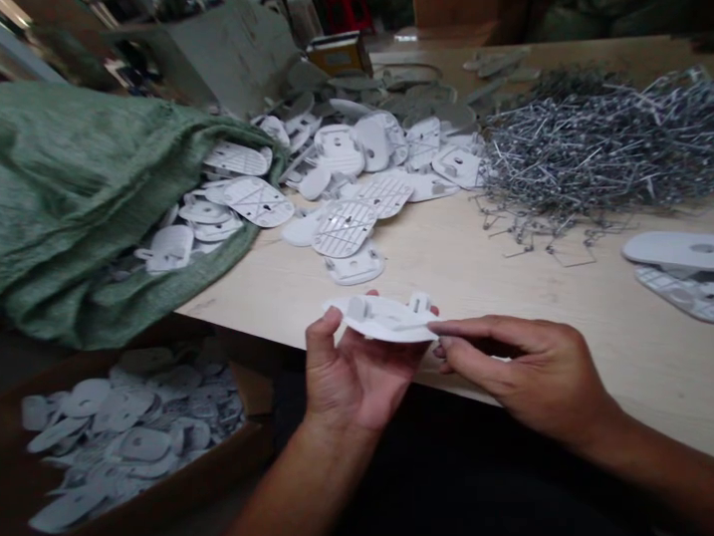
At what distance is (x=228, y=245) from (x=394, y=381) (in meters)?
0.427

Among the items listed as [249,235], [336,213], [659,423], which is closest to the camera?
[659,423]

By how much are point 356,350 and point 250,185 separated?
46.0cm

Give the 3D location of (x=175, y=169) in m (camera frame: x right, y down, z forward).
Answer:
(-0.310, -0.226, 0.591)

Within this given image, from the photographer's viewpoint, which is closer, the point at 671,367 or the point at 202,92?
the point at 671,367

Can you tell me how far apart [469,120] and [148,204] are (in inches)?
24.37

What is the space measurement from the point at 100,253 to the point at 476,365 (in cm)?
56.6

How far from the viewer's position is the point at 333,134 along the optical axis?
62.0 centimetres

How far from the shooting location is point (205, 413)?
2.827 feet

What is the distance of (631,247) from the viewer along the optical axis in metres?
0.380

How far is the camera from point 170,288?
1.743 ft

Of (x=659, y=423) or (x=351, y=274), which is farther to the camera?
(x=351, y=274)

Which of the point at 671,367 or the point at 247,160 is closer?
the point at 671,367

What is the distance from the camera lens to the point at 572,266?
1.310 ft

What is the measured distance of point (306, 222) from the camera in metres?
0.578

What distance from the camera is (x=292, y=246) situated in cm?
54.9

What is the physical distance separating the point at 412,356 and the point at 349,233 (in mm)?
287

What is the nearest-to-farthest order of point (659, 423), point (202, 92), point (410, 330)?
point (410, 330)
point (659, 423)
point (202, 92)

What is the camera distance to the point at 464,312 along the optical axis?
1.289ft

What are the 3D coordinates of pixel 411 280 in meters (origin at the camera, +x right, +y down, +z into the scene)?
(0.079, 0.024, 0.447)

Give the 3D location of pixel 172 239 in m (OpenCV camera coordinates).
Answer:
(-0.314, -0.064, 0.588)

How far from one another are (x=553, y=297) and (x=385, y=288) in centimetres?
22.2

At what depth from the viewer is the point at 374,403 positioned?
256mm
